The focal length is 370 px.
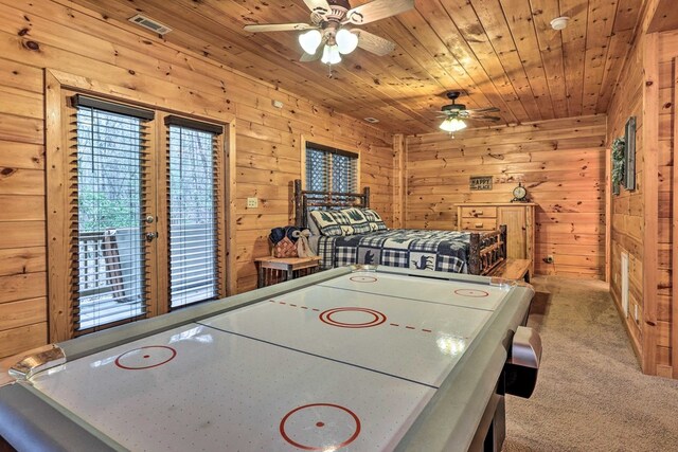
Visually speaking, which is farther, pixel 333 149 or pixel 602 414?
pixel 333 149

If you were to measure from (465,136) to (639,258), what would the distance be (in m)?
3.94

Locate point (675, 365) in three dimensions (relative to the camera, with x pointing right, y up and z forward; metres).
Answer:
(2.14, -0.89, 2.38)

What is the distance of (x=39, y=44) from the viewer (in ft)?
7.52

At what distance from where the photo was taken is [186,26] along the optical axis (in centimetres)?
276

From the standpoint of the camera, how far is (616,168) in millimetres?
3623

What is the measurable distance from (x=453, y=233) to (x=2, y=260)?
13.5 ft

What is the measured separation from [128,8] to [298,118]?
6.95 feet

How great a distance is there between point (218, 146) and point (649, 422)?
3.54 meters

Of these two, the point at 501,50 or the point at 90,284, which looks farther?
the point at 501,50

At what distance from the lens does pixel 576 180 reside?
18.0 ft

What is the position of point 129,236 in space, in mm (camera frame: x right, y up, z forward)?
(-1544, -78, 2766)

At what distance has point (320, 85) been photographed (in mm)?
4047

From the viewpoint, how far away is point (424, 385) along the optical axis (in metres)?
0.81

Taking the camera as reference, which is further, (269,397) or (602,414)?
(602,414)

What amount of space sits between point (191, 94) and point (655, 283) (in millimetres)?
3693

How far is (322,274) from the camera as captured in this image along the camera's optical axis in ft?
6.55

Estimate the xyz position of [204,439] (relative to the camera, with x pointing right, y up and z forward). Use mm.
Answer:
(-226, -361, 632)

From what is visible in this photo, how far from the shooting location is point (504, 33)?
2881 millimetres

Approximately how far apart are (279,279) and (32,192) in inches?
84.7

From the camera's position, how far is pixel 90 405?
74 cm

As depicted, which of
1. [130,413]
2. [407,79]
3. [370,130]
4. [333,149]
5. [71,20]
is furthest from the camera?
[370,130]

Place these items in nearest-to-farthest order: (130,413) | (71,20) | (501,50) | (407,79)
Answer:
1. (130,413)
2. (71,20)
3. (501,50)
4. (407,79)
